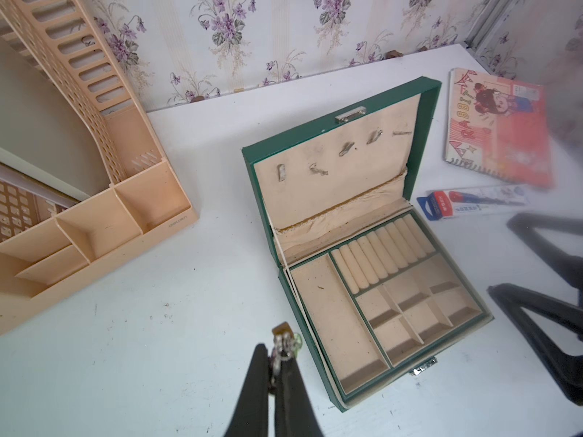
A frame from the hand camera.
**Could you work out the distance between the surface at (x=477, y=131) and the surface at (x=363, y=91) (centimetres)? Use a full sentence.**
As the crow flies, the surface at (x=477, y=131) to the surface at (x=363, y=91) is 24.8 centimetres.

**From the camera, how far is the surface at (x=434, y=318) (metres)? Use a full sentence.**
The z-distance from the camera to the surface at (x=434, y=318) is 0.339 metres.

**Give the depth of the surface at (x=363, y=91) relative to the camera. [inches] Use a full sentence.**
The depth of the surface at (x=363, y=91) is 22.9 inches.

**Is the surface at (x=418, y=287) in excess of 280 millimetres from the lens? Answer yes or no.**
Yes.

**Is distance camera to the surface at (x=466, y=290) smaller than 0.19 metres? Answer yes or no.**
No.

